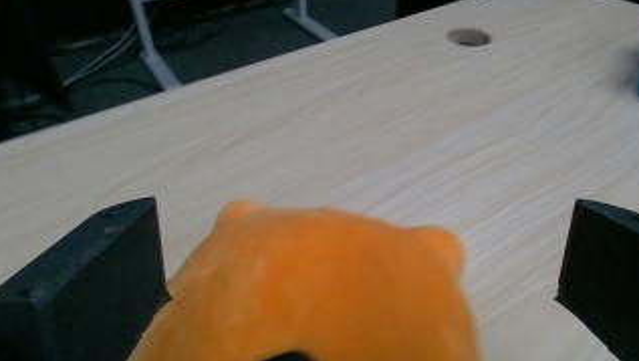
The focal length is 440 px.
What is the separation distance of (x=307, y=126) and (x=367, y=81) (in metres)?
0.092

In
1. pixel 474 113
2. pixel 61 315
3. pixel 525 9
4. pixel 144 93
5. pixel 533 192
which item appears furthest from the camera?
pixel 144 93

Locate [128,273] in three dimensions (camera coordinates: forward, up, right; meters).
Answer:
(0.078, -0.017, -0.034)

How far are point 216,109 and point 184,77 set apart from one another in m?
1.516

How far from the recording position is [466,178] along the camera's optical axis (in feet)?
1.044

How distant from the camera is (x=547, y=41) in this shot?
0.481m

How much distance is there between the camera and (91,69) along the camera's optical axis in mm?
1869

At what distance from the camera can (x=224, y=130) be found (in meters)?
0.370

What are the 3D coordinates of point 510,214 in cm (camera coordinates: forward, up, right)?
(29.1, -2.3, 12.8)

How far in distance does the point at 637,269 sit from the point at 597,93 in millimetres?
393

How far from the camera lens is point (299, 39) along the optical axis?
203.9cm

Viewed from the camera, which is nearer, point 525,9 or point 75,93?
point 525,9

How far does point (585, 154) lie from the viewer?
1.101 feet

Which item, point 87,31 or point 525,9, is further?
point 87,31

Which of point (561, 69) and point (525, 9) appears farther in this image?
point (525, 9)

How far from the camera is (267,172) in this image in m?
0.328

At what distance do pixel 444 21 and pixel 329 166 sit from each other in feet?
0.991

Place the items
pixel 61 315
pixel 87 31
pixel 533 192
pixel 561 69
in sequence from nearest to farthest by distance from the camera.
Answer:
pixel 61 315
pixel 533 192
pixel 561 69
pixel 87 31

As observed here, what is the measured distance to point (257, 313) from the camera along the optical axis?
9.9 cm

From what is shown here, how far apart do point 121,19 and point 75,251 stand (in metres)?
2.326

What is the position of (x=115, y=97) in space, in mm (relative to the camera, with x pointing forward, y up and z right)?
(1709, 322, -792)

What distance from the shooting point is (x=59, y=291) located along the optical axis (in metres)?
0.060

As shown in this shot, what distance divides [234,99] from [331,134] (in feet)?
0.344
